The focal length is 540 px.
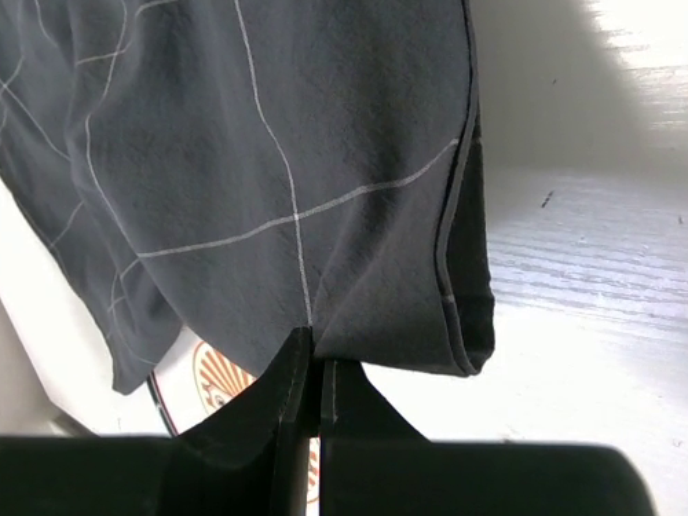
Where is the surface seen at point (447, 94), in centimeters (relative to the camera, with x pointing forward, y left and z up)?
(15.5, -3.0, 4.7)

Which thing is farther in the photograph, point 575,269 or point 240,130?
point 240,130

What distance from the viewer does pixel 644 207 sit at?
0.477 ft

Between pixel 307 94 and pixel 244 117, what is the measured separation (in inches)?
1.60

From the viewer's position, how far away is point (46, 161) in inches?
15.48

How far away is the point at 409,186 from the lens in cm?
15.6

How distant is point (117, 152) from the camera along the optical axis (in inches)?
9.82

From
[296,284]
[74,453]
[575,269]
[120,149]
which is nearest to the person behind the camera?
[74,453]

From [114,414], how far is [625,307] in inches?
21.83

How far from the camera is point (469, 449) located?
3.3 centimetres

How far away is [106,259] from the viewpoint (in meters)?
0.40

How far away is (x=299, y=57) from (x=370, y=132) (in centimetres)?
3.6

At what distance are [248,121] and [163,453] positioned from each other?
0.601 feet

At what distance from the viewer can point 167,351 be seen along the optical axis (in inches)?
14.49

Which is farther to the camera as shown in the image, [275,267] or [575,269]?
[275,267]

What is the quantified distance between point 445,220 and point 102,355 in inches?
18.33

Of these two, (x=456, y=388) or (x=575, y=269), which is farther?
(x=456, y=388)

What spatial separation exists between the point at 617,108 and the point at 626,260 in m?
0.04

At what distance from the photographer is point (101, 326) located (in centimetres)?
44.3

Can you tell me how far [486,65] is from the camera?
0.16 m

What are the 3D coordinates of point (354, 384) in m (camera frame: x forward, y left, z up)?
(0.100, -0.002, -0.024)

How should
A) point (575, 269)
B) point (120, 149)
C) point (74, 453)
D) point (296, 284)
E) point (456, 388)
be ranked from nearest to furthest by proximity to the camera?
point (74, 453), point (575, 269), point (296, 284), point (456, 388), point (120, 149)

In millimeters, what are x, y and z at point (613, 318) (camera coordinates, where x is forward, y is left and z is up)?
(164, -82, -19)
